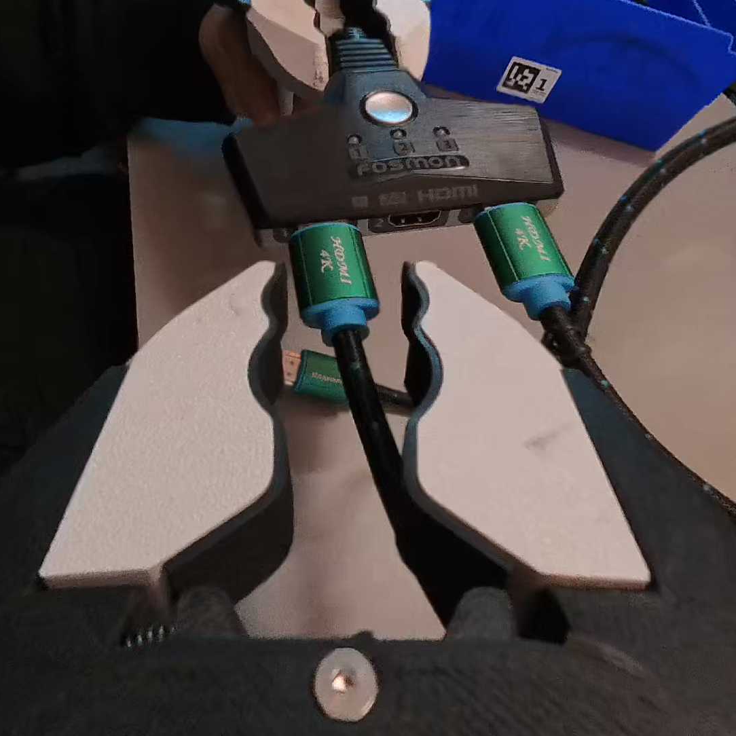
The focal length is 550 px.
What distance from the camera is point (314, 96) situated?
7.16 inches

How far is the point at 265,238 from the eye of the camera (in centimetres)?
14.7

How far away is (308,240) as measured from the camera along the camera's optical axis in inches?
5.44

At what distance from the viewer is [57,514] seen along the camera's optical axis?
0.230 ft

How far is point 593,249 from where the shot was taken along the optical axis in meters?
0.153

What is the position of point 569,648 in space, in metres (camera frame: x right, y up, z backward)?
(0.021, -0.028, -0.062)

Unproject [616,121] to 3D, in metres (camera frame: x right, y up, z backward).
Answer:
(0.201, 0.202, -0.431)

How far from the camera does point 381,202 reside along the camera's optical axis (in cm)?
14.5

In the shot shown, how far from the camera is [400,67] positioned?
0.598 ft

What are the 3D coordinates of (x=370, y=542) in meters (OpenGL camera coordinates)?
(0.000, -0.069, -0.236)

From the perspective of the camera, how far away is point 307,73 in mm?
179

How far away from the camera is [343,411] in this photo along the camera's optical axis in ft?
0.858
